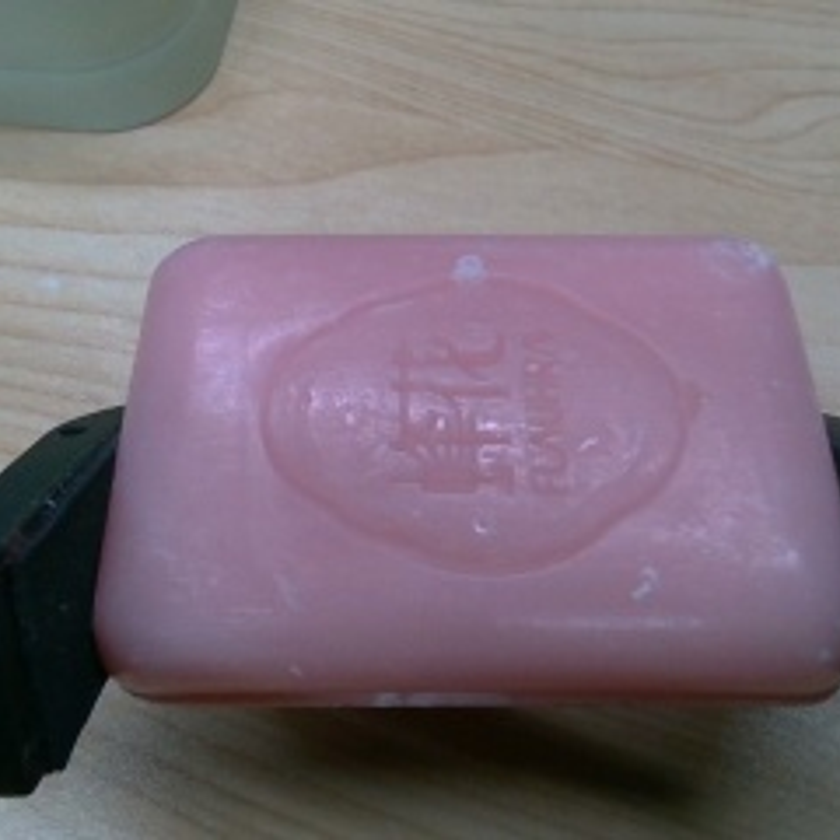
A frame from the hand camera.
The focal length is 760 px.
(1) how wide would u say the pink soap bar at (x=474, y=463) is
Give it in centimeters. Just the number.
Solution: 4.7
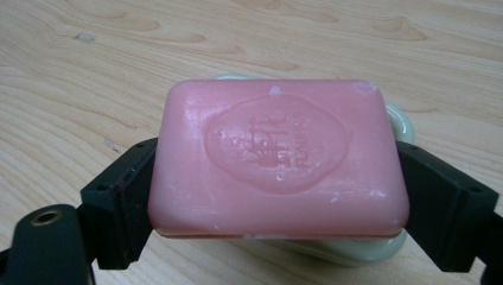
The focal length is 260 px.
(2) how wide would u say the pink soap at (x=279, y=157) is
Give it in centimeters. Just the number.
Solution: 4.8
